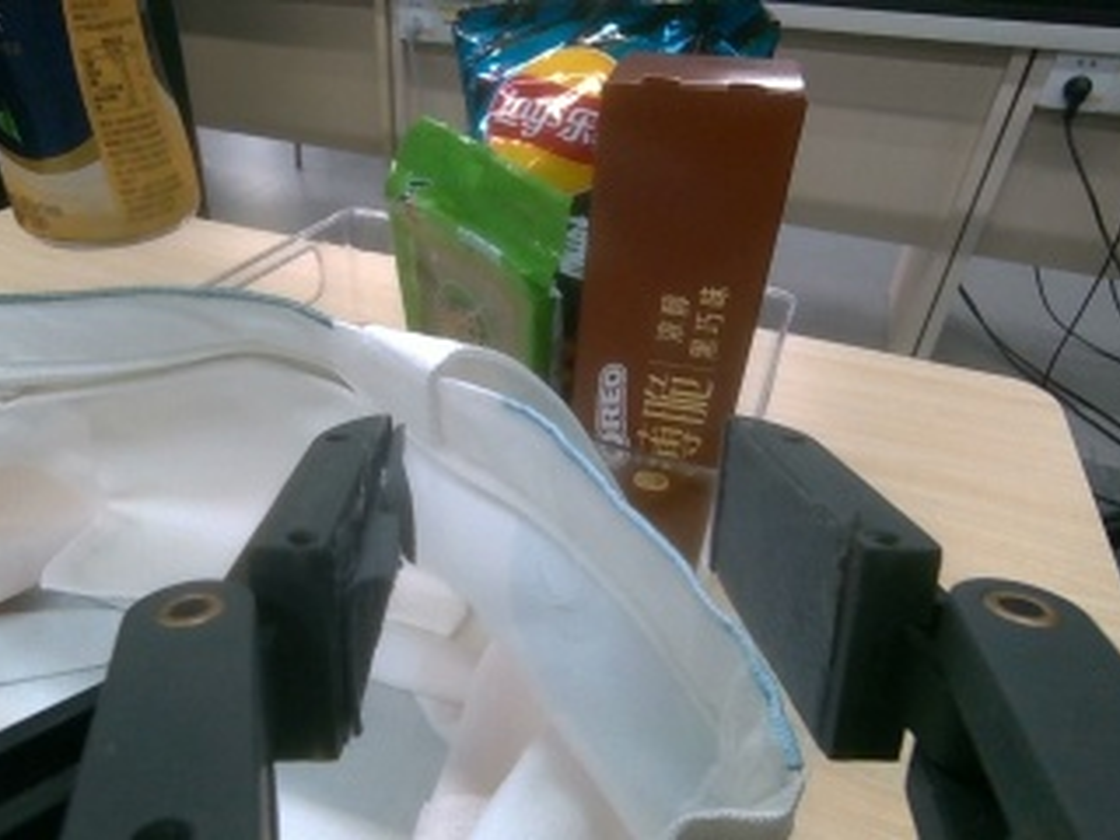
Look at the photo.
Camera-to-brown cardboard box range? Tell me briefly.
Depth: 198 millimeters.
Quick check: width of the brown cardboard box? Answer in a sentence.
I'd put it at 53 millimeters.
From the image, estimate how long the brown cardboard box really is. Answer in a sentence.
I make the brown cardboard box about 131 millimeters.
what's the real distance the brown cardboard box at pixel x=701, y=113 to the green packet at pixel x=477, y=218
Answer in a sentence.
It comes to 87 millimeters.
